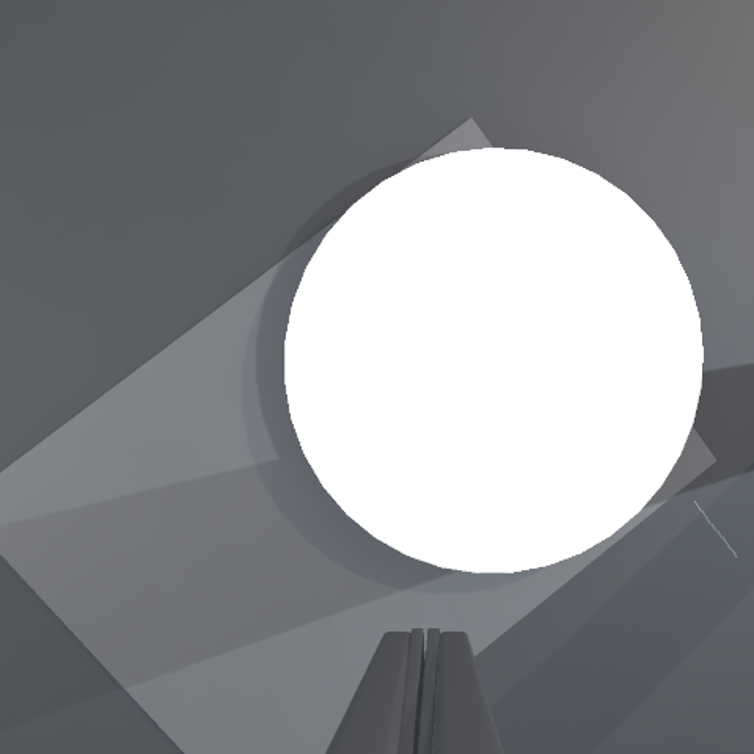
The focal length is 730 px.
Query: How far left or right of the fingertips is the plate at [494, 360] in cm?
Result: Lining my fingers up with the plate at [494, 360] takes a sideways move of 2.0 cm to the right.
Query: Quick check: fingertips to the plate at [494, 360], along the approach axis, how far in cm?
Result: Along where the gripper points, the separation between its tips and the plate at [494, 360] is 21.8 cm.
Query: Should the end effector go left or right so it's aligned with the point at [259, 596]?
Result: To line up with the point at [259, 596], the gripper must shift left.
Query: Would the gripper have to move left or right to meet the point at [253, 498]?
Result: Horizontally, the point at [253, 498] is offset from the gripper to the left.
